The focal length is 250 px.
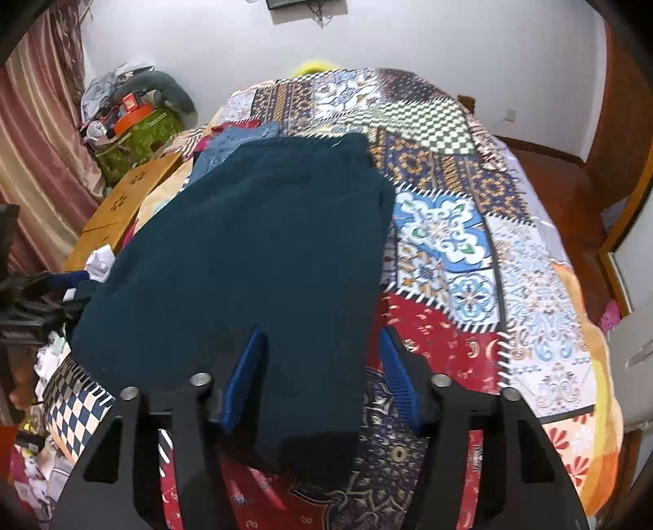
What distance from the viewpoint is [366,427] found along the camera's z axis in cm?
11.9

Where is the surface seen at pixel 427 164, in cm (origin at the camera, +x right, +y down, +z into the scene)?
(17.5, -17.2, 35.9)

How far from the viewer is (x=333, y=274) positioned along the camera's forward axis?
0.536ft

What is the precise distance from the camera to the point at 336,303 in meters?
0.151

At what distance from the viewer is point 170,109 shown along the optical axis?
1.252 metres

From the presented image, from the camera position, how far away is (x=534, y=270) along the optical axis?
210 millimetres

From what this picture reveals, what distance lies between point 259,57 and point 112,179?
4.312 ft

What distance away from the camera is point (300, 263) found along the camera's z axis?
0.170 m

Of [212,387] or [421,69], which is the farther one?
[421,69]

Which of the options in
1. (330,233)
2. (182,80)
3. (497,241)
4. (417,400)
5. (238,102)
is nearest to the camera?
(417,400)

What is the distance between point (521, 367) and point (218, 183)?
0.344 meters

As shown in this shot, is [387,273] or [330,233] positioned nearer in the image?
[330,233]

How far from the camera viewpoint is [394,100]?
19.40 inches

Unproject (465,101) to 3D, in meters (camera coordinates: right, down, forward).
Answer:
(0.537, -0.620, 0.656)

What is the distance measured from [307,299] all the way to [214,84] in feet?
5.706

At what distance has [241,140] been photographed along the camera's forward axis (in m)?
0.509

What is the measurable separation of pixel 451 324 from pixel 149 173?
0.936 meters

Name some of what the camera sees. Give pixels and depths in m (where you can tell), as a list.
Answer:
- cluttered green bag (130,134): 1.035 m
- curtain (37,154)
